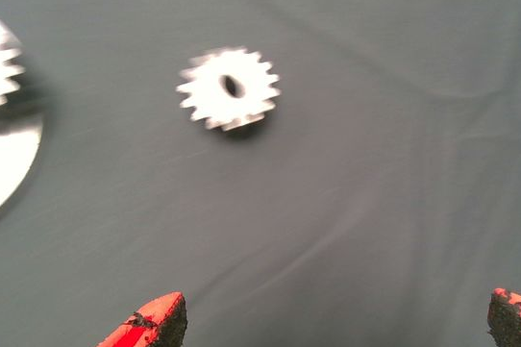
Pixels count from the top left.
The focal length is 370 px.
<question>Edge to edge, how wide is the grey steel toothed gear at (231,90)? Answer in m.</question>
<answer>0.054 m</answer>
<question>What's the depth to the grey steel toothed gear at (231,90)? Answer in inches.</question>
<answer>8.3 in</answer>
